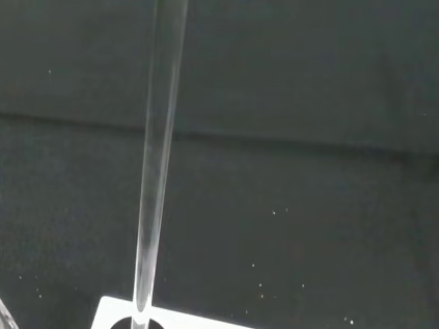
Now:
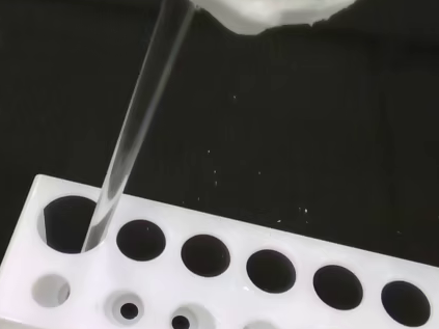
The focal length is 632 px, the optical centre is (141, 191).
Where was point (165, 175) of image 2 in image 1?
[214, 289]
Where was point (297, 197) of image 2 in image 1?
[343, 309]
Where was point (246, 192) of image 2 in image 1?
[293, 304]
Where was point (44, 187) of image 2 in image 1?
[109, 308]
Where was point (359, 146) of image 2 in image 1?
[399, 258]
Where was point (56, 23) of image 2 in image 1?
[107, 148]
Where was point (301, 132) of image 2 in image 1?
[342, 244]
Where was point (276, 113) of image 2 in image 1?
[316, 227]
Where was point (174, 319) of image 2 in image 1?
out of view
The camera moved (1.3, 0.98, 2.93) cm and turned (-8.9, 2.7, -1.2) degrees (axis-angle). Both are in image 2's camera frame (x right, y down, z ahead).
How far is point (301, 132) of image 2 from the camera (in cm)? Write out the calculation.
Match in image 1: (342, 244)
Lens distortion: small
Without the rotation = (342, 244) rotated by (8.9, -2.7, 1.2) degrees = (309, 149)
Disparity in y = 149 - 132 = 17 px
Pixels from centre = 149 - 191 = -42 px
Depth = (focal length * move down - pixels from centre * move ahead) / disparity = (632 * 0.98 - (-42) * 2.93) / 17 = (619.36 - (-123.06)) / 17 = 742.42 / 17 = 43.7 cm
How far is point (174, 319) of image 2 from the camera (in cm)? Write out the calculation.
Match in image 1: out of view, so can't triangulate
Estimated depth ~ 27.1 cm
